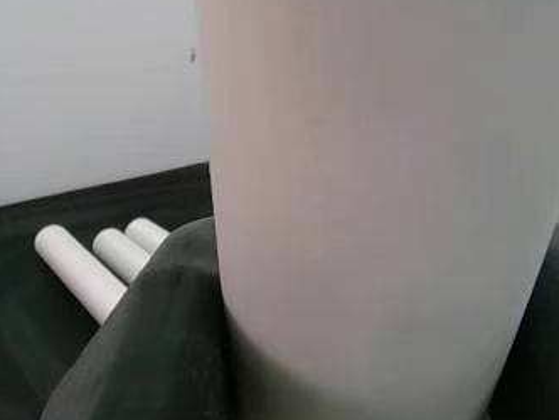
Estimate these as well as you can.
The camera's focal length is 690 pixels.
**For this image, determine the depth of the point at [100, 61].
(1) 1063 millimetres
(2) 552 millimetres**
2

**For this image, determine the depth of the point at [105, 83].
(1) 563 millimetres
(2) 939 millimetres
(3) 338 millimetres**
1

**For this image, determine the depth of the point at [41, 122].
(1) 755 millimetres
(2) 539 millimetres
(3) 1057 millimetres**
2

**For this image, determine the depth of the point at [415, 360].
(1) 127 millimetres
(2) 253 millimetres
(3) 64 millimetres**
3

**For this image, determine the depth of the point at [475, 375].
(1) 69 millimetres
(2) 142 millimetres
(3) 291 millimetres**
1

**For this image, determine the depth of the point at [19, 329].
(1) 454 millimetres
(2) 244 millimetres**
1

